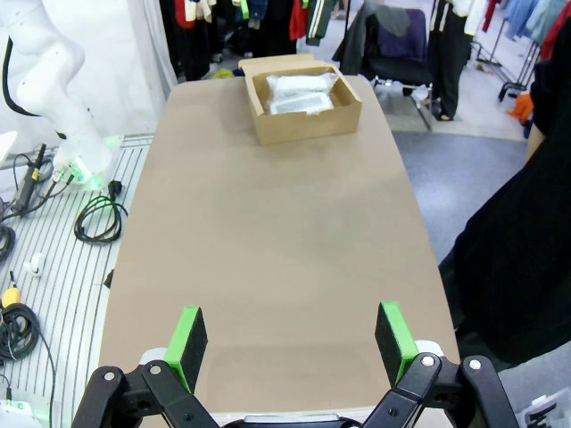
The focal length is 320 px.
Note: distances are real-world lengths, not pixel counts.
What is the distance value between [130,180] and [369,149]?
2.133 feet

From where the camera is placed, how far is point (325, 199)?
641 millimetres

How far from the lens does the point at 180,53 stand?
1.922 metres

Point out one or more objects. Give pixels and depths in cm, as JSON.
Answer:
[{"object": "box", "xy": [308, 125], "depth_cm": 71.5}]

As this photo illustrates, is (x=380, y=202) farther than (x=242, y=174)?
No

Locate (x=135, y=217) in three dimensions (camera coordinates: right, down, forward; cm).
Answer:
(-30.8, -0.7, 61.6)

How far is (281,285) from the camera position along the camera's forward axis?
53.4 centimetres

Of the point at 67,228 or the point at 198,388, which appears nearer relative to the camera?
the point at 198,388

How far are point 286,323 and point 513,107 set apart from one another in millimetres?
3280

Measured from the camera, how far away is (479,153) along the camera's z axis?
2076 mm

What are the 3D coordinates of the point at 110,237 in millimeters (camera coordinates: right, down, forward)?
(-446, 43, 742)

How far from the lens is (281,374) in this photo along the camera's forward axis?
1.469ft

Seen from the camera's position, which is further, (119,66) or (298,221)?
(119,66)

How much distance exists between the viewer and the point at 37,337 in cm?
56.9

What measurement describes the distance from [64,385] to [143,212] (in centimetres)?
42.8

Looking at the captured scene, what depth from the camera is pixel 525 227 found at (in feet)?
1.447

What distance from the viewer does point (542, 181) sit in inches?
15.92

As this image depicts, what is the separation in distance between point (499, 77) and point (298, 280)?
12.312ft
